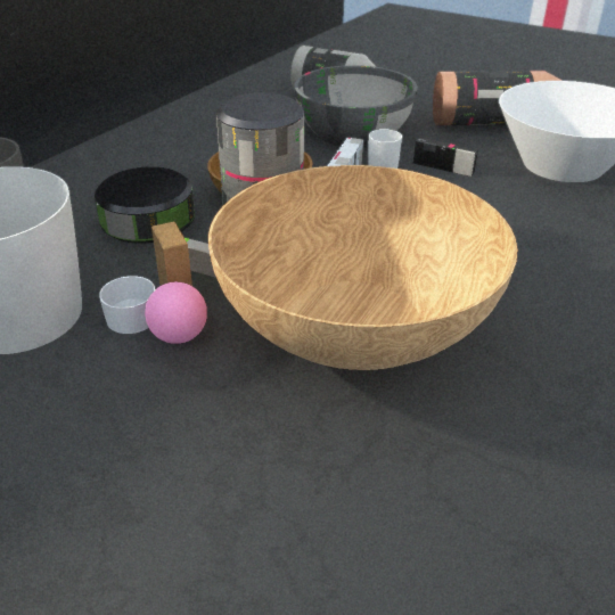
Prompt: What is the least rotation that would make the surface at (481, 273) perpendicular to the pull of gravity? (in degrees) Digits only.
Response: 57

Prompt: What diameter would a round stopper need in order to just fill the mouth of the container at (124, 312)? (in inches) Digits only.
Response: 1.5

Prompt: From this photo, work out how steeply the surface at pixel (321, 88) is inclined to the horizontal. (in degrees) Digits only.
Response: 72

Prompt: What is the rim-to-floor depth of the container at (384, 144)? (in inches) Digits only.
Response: 1.2

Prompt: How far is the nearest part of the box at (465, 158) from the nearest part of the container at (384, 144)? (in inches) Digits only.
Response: 0.7

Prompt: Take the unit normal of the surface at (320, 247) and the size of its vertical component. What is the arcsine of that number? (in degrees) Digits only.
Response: 46

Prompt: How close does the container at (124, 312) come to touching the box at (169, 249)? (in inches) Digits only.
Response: 0.4

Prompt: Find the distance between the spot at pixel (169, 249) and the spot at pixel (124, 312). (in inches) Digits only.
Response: 2.1

